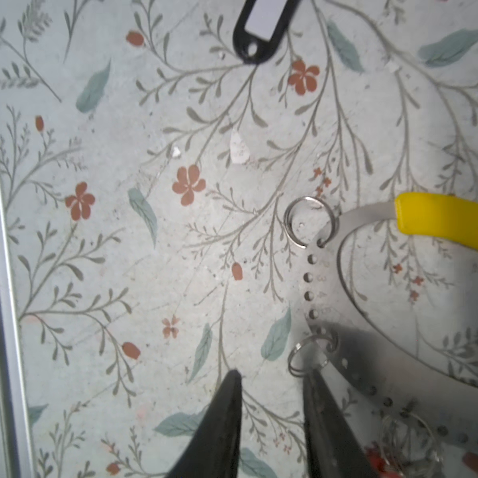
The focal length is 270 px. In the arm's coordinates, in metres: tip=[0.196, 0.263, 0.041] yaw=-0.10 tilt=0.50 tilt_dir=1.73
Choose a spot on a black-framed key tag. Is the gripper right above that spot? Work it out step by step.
Black-framed key tag: at (265, 15)
Going straight down, the gripper lands at: (281, 345)
Error right in the image ≈ -0.006 m
Error up in the image ≈ 0.148 m
Image right, in the arm's axes = (cos(yaw), sin(yaw)) = (cos(-0.10), sin(-0.10)) = (0.995, -0.100)
Image up, in the arm's axes = (-sin(yaw), cos(yaw)) = (0.100, 0.995)
Move = error right × image right + error up × image up = -0.006 × (0.995, -0.100) + 0.148 × (0.100, 0.995) = (0.009, 0.148) m
Goal = tip + move = (0.196, 0.263) + (0.009, 0.148) = (0.205, 0.411) m
Length of the move = √(0.009² + 0.148²) = 0.148 m
Lined up (within 0.02 m)? 0.148 ≥ 0.02, so no
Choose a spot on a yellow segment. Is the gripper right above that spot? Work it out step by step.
Yellow segment: at (477, 226)
Going straight down, the gripper lands at: (281, 345)
Error right in the image ≈ 0.084 m
Error up in the image ≈ 0.054 m
Image right, in the arm's axes = (cos(yaw), sin(yaw)) = (cos(-0.10), sin(-0.10)) = (0.995, -0.100)
Image up, in the arm's axes = (-sin(yaw), cos(yaw)) = (0.100, 0.995)
Move = error right × image right + error up × image up = 0.084 × (0.995, -0.100) + 0.054 × (0.100, 0.995) = (0.089, 0.045) m
Goal = tip + move = (0.196, 0.263) + (0.089, 0.045) = (0.285, 0.308) m
Length of the move = √(0.089² + 0.045²) = 0.100 m
Lined up (within 0.02 m)? 0.100 ≥ 0.02, so no
